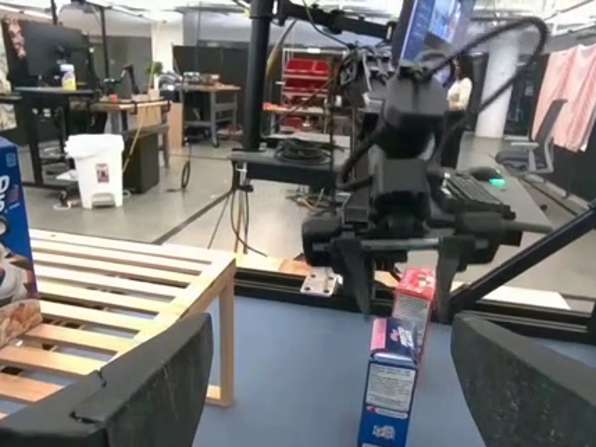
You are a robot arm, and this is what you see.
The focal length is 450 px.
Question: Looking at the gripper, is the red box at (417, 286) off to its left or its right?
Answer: Right.

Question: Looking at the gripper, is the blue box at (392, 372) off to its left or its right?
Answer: Right.

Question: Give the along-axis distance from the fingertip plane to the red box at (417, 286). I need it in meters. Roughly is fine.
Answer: 0.36 m along the approach axis.

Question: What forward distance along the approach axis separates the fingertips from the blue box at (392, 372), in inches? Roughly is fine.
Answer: Around 9 in to go.

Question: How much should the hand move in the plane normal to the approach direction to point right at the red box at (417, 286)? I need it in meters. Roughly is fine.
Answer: You'd move 0.13 m right and 0.15 m down.

